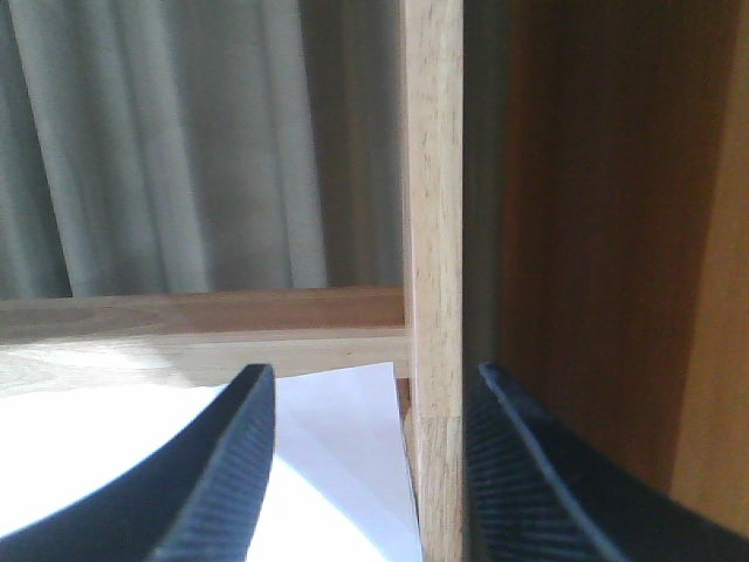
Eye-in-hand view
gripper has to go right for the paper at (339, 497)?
No

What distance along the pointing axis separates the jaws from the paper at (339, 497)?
Approximately 11.8 centimetres.

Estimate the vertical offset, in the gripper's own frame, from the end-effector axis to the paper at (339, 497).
Down by 13.5 centimetres.

